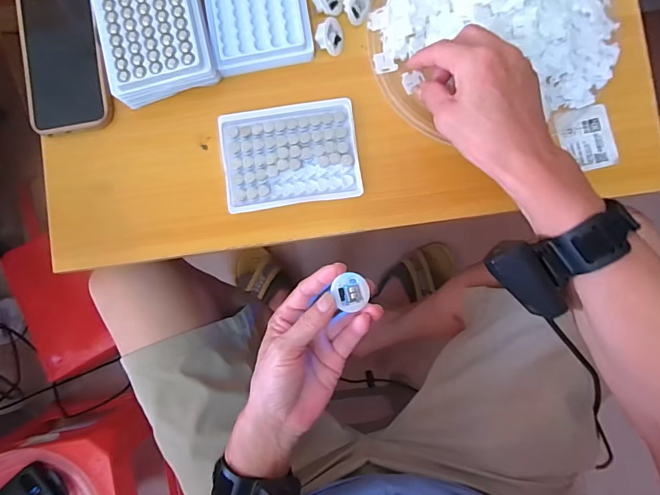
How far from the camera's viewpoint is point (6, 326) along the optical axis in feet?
2.459

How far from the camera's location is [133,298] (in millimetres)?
445

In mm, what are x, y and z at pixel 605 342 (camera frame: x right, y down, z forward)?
(211, 75, 339)

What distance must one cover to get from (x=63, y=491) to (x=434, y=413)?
0.513m

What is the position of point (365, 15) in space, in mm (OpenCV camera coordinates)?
(31, -223, 422)

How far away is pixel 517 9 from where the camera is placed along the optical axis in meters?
0.402

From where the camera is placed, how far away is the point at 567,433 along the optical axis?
0.420m

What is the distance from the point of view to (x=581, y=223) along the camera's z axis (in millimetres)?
326

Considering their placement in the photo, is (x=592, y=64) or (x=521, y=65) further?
(x=592, y=64)

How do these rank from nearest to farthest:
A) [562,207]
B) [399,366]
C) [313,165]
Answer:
[562,207], [313,165], [399,366]

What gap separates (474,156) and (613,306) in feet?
0.502

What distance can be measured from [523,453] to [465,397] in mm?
72

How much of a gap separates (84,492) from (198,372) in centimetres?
30.5

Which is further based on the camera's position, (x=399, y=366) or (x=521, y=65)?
(x=399, y=366)

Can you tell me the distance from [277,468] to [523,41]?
438 mm

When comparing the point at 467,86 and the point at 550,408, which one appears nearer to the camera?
the point at 467,86

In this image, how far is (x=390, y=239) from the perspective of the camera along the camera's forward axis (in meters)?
0.901

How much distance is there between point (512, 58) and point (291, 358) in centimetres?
28.8

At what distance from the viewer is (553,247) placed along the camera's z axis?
13.61 inches

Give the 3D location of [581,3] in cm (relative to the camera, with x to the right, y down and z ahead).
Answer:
(22.5, -21.9, 41.5)

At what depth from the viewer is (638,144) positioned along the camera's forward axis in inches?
16.80

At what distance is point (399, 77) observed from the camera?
0.419 m

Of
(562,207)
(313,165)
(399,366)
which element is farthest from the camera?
(399,366)
